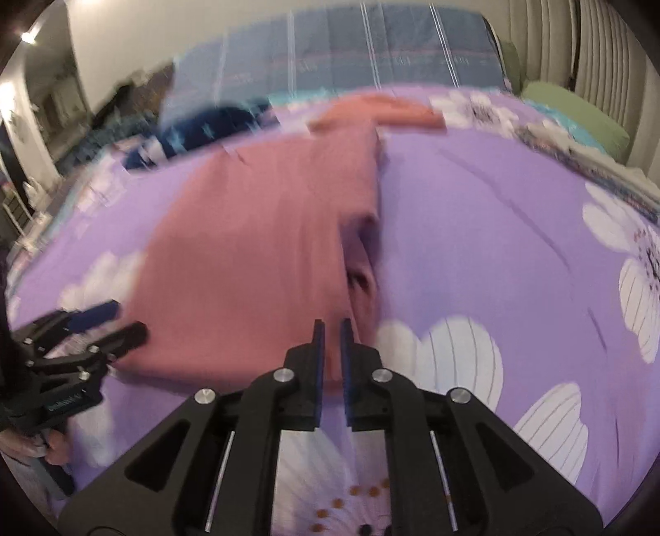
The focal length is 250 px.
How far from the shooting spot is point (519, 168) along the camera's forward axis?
0.655 ft

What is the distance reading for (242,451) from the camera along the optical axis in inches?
1.81

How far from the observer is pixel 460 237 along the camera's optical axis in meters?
0.154

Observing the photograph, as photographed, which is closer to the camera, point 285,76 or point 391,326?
point 391,326

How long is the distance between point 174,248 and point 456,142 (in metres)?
0.315

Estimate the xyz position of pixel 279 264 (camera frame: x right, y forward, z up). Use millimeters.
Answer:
(-29, 141, -2)

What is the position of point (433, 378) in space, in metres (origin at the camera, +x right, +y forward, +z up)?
(0.050, 0.106, -0.056)

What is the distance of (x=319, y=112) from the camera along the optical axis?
467 millimetres

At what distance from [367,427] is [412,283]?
92 mm

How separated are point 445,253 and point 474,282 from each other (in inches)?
1.05

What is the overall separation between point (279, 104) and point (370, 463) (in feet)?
3.087

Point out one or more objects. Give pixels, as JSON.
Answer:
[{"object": "garment", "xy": [256, 247]}]

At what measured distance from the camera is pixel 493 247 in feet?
0.470

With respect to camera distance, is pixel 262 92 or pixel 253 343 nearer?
pixel 253 343

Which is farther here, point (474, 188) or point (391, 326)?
point (474, 188)

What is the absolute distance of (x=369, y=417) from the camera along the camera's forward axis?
6.5 centimetres

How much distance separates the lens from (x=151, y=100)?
84.0 centimetres

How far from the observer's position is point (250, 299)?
0.135 metres
